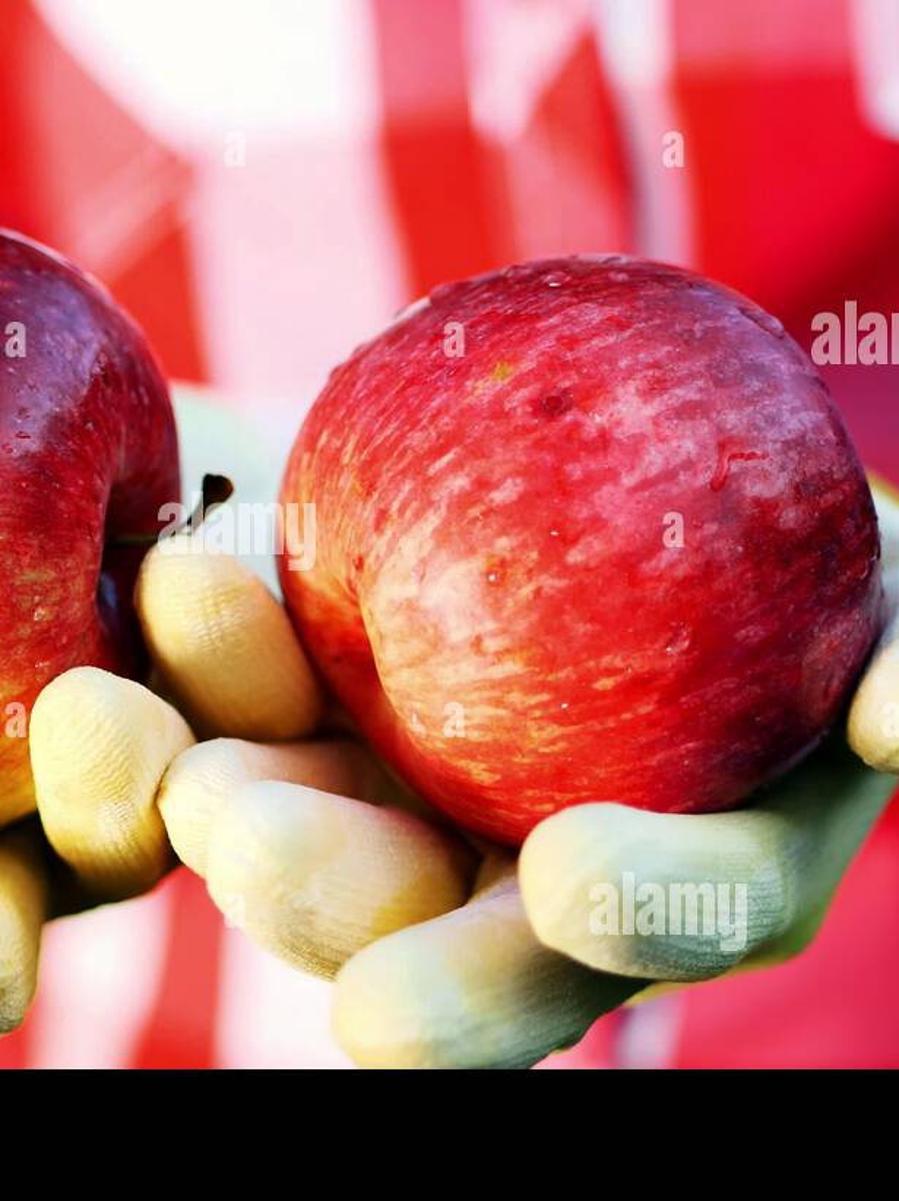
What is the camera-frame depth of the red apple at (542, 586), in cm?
43.1
